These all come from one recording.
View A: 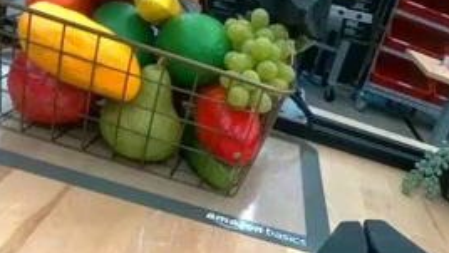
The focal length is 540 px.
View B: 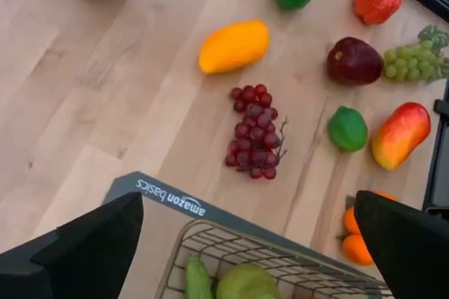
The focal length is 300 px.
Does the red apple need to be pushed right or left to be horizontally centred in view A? right
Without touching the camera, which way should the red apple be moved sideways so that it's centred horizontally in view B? left
